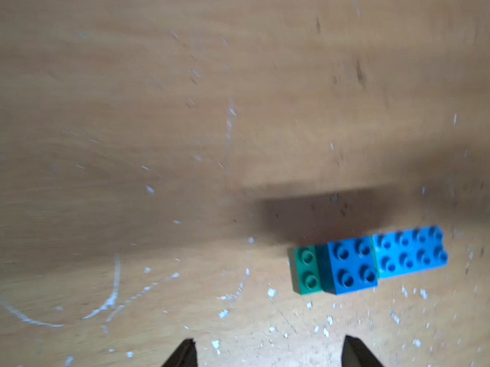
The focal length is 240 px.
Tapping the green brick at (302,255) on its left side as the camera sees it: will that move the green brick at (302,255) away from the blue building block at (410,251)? no
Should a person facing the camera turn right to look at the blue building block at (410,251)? no
